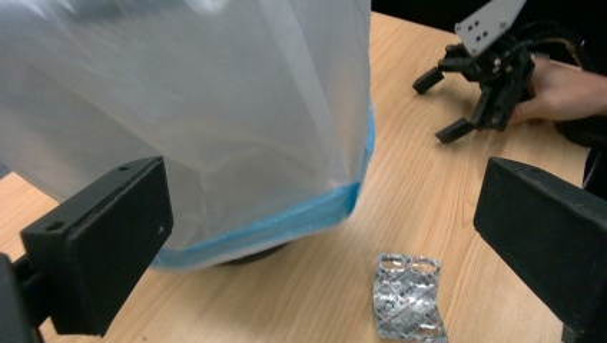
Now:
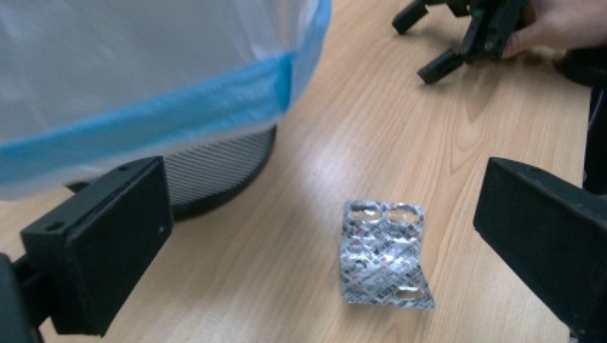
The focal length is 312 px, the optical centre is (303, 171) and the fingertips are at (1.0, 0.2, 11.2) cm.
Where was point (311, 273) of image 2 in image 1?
[350, 309]
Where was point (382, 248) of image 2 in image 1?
[406, 291]
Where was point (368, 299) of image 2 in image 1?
[397, 335]
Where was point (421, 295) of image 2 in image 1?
[438, 332]
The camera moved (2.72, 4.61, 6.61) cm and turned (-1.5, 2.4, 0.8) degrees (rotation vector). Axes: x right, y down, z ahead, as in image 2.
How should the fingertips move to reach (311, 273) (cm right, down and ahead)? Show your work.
Match in image 1: (350, 309)
Lens distortion: small
With the camera's turn undone = (350, 309) rotated by (1.5, -2.4, -0.8) degrees = (338, 298)
Parallax in x = 338 - 311 = 27 px
Pixels from centre = 338 - 303 = 35 px
Depth = (focal length * move right - pixels from centre * move ahead) / parallax = (312 * 2.72 - 35 * 6.61) / 27 = (848.64 - 231.35) / 27 = 617.29 / 27 = 22.9 cm
Right of the camera = (x - centre x) * depth / focal length = (311 - 303) * 22.9 / 312 = 0.6 cm
Down from the camera = (y - centre y) * depth / focal length = (273 - 171) * 22.9 / 312 = 7.5 cm
From the fingertips = (right, down, depth) - fingertips = (0.6, 7.5, 22.9) - (1.0, 0.2, 11.2) = (-0.4, 7.3, 11.7) cm
Between the fingers? no
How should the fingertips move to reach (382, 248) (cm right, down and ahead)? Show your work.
Match in image 1: (406, 291)
Lens distortion: small
With the camera's turn undone = (406, 291) rotated by (1.5, -2.4, -0.8) degrees = (392, 279)
Parallax in y = 279 - 248 = 31 px
Pixels from centre = 279 - 171 = 108 px
Depth = (focal length * move down - pixels from centre * move ahead) / parallax = (312 * 4.61 - 108 * 6.61) / 31 = (1438.32 - 713.88) / 31 = 724.44 / 31 = 23.4 cm
Right of the camera = (x - centre x) * depth / focal length = (382 - 303) * 23.4 / 312 = 5.9 cm
Down from the camera = (y - centre y) * depth / focal length = (248 - 171) * 23.4 / 312 = 5.8 cm
From the fingertips = (right, down, depth) - fingertips = (5.9, 5.8, 23.4) - (1.0, 0.2, 11.2) = (4.9, 5.6, 12.2) cm
Between the fingers? no
